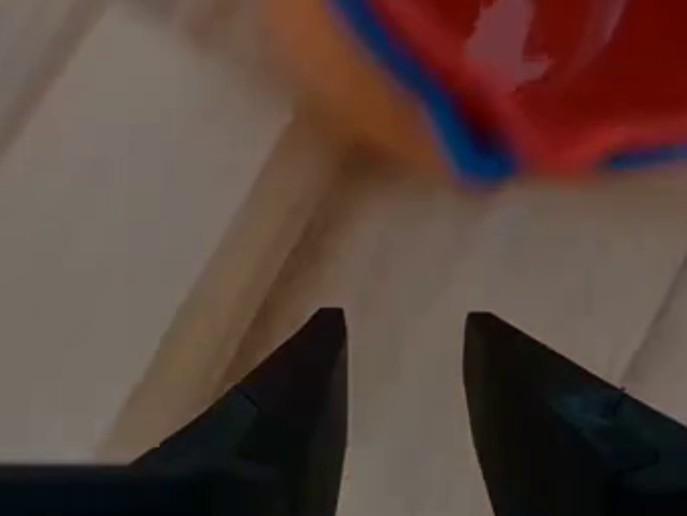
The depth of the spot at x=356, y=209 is 13.7 centimetres.
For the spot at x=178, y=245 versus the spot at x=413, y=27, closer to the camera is the spot at x=413, y=27.
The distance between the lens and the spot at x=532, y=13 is 13.1 centimetres.
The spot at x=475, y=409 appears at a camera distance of 9.9 centimetres.
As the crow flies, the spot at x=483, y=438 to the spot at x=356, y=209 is 5.8 centimetres.
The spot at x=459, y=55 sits 8.0 centimetres from the camera.
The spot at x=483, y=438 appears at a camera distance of 9.7 centimetres.
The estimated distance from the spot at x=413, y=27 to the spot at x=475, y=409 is 5.6 centimetres.
